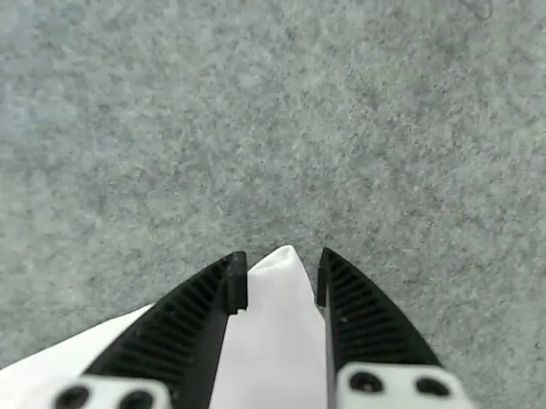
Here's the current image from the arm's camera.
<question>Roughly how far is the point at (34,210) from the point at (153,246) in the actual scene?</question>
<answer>~38 mm</answer>
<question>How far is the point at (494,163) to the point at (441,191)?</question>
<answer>~26 mm</answer>
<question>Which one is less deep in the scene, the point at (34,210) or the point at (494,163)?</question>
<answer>the point at (34,210)</answer>
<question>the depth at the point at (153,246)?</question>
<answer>~132 mm</answer>
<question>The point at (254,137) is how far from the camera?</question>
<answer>~133 mm</answer>
